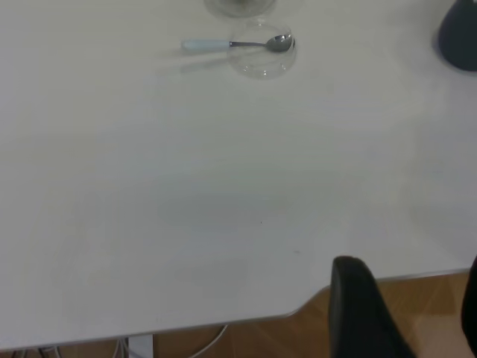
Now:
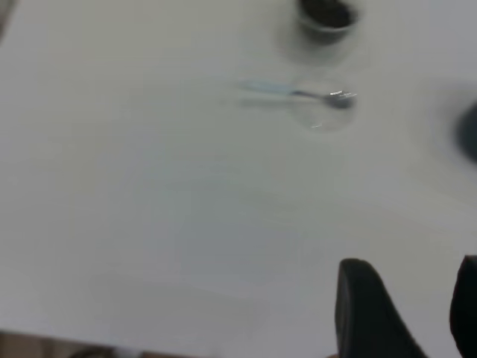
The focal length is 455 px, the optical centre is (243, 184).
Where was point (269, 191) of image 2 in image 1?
[230, 146]
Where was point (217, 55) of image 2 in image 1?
[147, 29]
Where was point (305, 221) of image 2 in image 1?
[273, 167]
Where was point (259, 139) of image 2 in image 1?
[209, 99]
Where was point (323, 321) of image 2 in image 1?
[313, 256]
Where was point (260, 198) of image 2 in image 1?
[223, 156]
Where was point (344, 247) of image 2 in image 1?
[317, 182]
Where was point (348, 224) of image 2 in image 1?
[316, 159]
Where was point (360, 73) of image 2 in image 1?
[293, 14]
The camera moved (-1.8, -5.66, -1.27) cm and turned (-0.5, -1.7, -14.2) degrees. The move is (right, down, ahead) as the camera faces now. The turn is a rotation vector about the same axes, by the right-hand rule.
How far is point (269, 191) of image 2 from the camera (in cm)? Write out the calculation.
Match in image 1: (230, 146)
Lens distortion: small
Without the rotation = (230, 146) rotated by (0.5, 1.7, 14.2) degrees = (254, 142)
Disparity in y = 142 - 191 = -49 px
Pixels from centre = 142 - 184 = -42 px
Depth = (focal length * move down - pixels from centre * move ahead) / disparity = (455 * (-5.66) - (-42) * (-1.27)) / (-49) = (-2575.3 - 53.34) / (-49) = -2628.64 / (-49) = 53.6 cm
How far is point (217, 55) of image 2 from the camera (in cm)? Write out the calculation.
Match in image 1: (147, 29)
Lens distortion: small
Without the rotation = (147, 29) rotated by (0.5, 1.7, 14.2) degrees = (202, 8)
Disparity in y = 8 - 55 = -47 px
Pixels from centre = 8 - 184 = -176 px
Depth = (focal length * move down - pixels from centre * move ahead) / disparity = (455 * (-5.66) - (-176) * (-1.27)) / (-47) = (-2575.3 - 223.52) / (-47) = -2798.82 / (-47) = 59.5 cm
